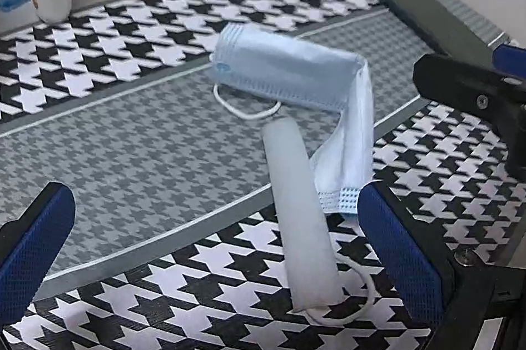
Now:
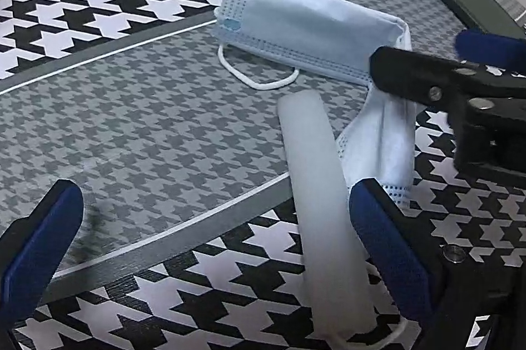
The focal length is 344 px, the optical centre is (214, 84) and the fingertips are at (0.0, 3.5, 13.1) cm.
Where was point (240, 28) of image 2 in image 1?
[230, 70]
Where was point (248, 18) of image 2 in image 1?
[236, 62]
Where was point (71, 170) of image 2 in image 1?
[96, 183]
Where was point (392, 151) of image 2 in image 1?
[353, 166]
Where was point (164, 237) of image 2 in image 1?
[173, 233]
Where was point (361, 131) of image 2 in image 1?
[330, 150]
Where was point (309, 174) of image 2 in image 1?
[288, 184]
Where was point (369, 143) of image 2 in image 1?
[335, 160]
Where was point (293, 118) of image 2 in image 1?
[275, 141]
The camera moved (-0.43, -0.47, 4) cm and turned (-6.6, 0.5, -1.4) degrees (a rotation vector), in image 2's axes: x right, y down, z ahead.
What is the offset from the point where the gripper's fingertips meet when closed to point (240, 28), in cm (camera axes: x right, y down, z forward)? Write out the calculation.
Same point in image 1: (230, 70)
Lens distortion: small
Without the rotation = (230, 70) rotated by (6.6, -0.5, 1.4) degrees = (228, 30)
Parallax in x = 228 - 240 = -12 px
Pixels from centre = 228 - 214 = 14 px
Depth = (focal length × move right - pixels from centre × move ahead) / parallax = (344 × (-0.43) - 14 × 4) / (-12) = (-147.92 - 56) / (-12) = -203.92 / (-12) = 17.0 cm
Right of the camera = (x - centre x) × depth / focal length = (240 - 214) × 17.0 / 344 = 1.3 cm
Down from the camera = (y - centre y) × depth / focal length = (28 - 84) × 17.0 / 344 = -2.8 cm
From the fingertips = (right, down, depth) - fingertips = (1.3, -2.8, 17.0) - (0.0, 3.5, 13.1) = (1.3, -6.3, 3.9) cm
Between the fingers? no
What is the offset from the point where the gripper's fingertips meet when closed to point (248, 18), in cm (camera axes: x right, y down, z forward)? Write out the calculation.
Same point in image 1: (236, 62)
Lens distortion: small
Without the rotation = (236, 62) rotated by (6.6, -0.5, 1.4) degrees = (234, 22)
Parallax in x = 234 - 248 = -14 px
Pixels from centre = 234 - 214 = 20 px
Depth = (focal length × move right - pixels from centre × move ahead) / parallax = (344 × (-0.43) - 20 × 4) / (-14) = (-147.92 - 80) / (-14) = -227.92 / (-14) = 16.3 cm
Right of the camera = (x - centre x) × depth / focal length = (248 - 214) × 16.3 / 344 = 1.6 cm
Down from the camera = (y - centre y) × depth / focal length = (18 - 84) × 16.3 / 344 = -3.1 cm
From the fingertips = (right, down, depth) - fingertips = (1.6, -3.1, 16.3) - (0.0, 3.5, 13.1) = (1.6, -6.6, 3.2) cm
Between the fingers? no
